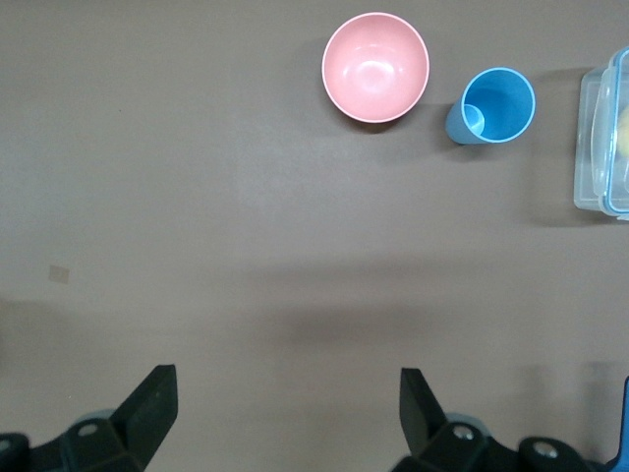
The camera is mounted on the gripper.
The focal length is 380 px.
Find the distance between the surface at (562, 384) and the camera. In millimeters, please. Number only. 565
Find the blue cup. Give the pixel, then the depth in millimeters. (491, 106), 501 millimetres
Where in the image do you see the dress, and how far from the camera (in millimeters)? Not found
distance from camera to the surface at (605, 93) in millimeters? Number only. 471
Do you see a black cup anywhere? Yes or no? No
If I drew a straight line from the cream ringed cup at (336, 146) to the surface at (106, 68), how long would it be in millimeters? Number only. Not in this picture
